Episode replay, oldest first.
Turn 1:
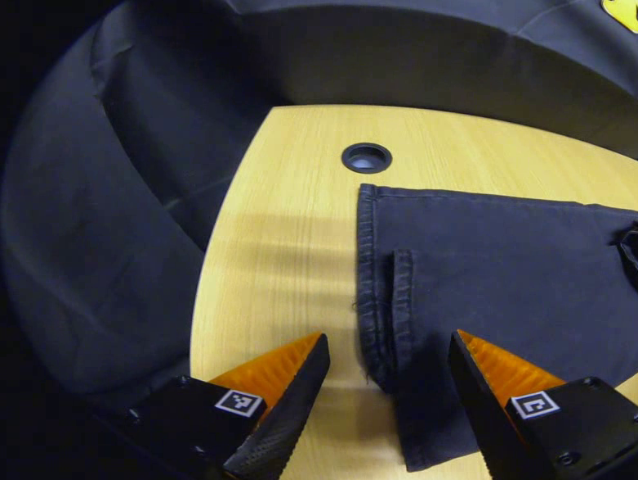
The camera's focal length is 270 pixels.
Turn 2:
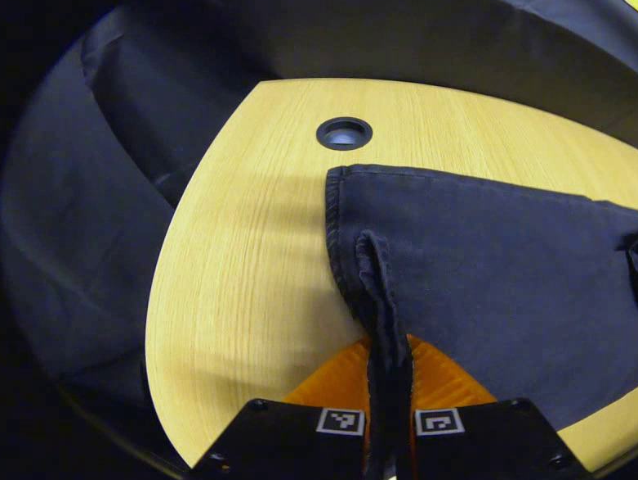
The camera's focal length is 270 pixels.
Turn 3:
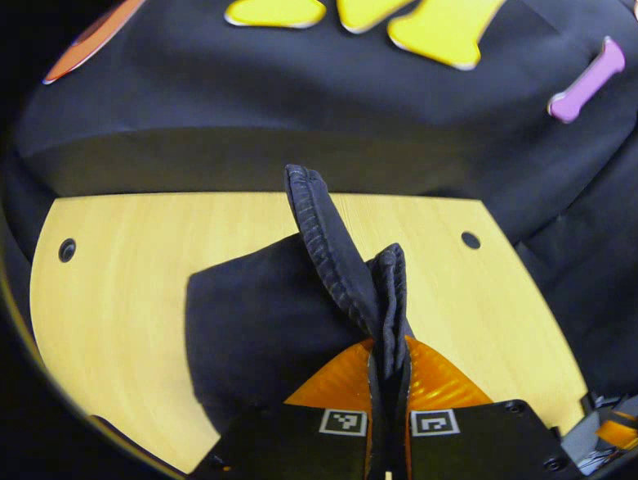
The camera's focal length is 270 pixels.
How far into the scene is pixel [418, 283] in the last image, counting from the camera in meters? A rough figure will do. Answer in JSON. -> {"answer_m": 0.41}
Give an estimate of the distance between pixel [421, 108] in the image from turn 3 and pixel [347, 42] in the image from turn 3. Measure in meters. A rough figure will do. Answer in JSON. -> {"answer_m": 0.16}
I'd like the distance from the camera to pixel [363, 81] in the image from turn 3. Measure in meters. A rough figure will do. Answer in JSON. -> {"answer_m": 0.27}
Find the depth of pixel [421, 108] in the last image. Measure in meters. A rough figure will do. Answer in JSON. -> {"answer_m": 0.31}
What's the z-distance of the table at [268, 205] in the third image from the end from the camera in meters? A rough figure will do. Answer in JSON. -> {"answer_m": 0.24}
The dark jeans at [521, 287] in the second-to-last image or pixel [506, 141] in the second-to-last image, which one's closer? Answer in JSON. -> {"answer": "dark jeans at [521, 287] in the second-to-last image"}
